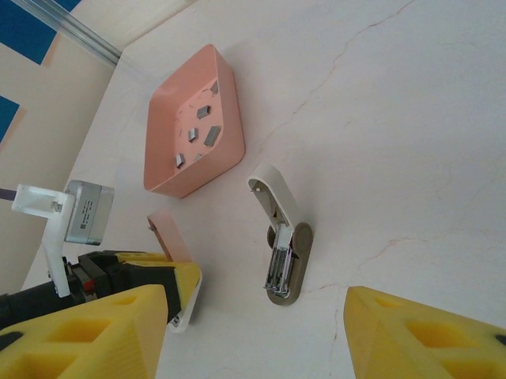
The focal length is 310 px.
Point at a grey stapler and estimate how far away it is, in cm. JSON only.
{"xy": [283, 249], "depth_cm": 24.1}
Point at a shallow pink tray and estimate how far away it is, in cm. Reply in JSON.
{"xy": [233, 150], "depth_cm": 32.4}
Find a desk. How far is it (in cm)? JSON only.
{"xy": [395, 118], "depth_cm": 24.4}
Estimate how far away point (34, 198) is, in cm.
21.2
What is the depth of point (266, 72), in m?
0.373
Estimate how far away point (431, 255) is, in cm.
19.4
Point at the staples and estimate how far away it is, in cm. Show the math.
Position in the image: (207, 134)
Edge pixels: (207, 146), (217, 126)
Apparent span = √((217 − 207)² + (146 − 126)²) = 22 px
Physical span ≈ 2.7 cm
Distance from the camera = focal length × physical span ÷ apparent span = 310 × 2.7 ÷ 22 = 38.0 cm
